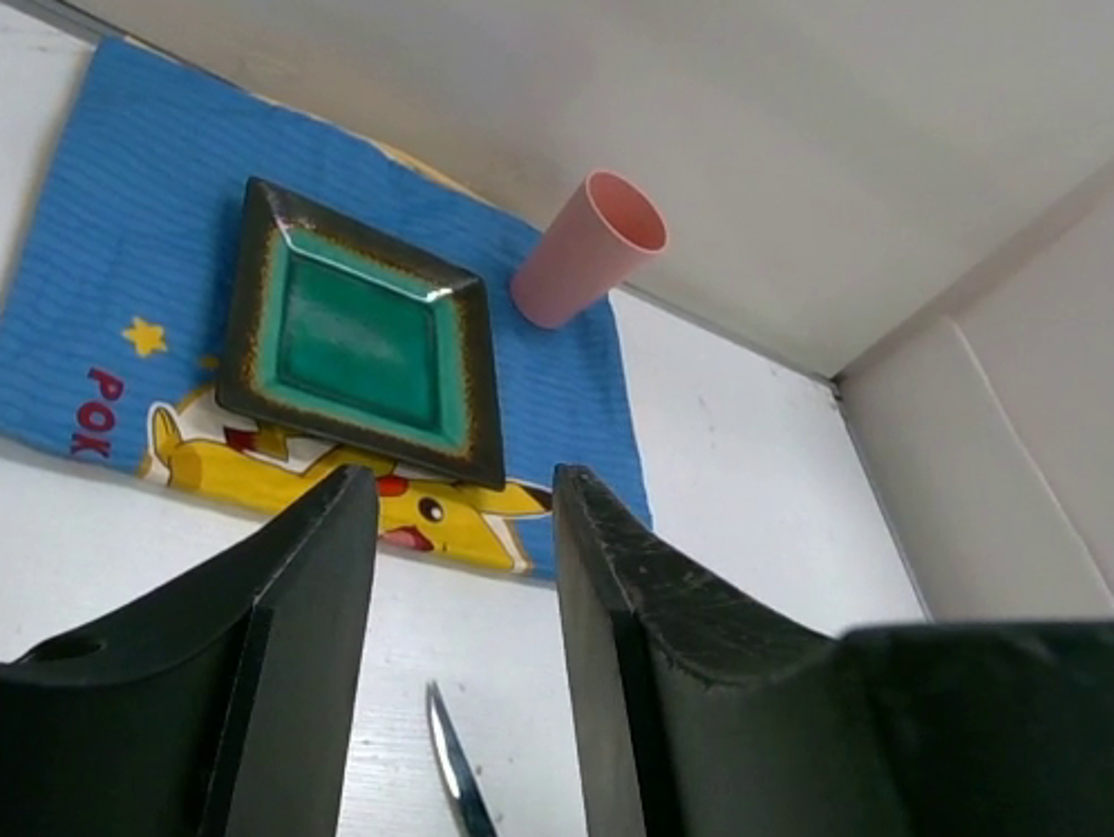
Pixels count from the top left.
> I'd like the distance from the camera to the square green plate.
62 cm
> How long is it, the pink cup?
14 cm
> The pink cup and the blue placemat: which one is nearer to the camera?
The blue placemat
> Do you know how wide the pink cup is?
7 cm
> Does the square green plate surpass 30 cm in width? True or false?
False
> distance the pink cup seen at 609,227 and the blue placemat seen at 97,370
38 cm
